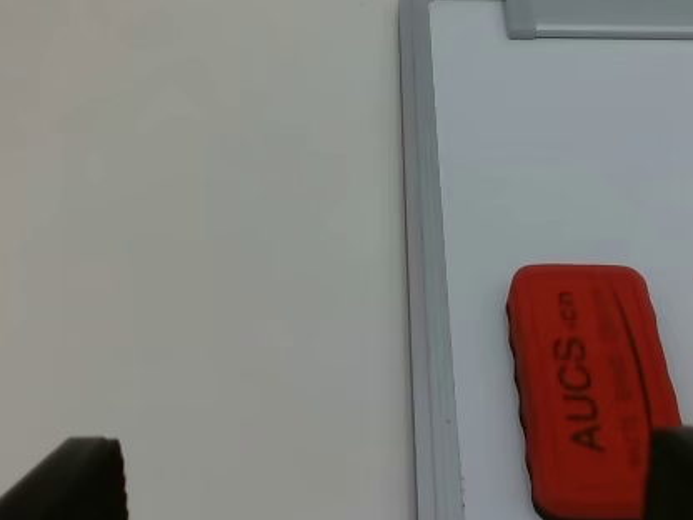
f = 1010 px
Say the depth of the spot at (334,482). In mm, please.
379

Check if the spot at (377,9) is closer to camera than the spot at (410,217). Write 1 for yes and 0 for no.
0

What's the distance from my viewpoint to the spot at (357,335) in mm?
419

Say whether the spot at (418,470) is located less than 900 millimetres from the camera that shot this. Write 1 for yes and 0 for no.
1

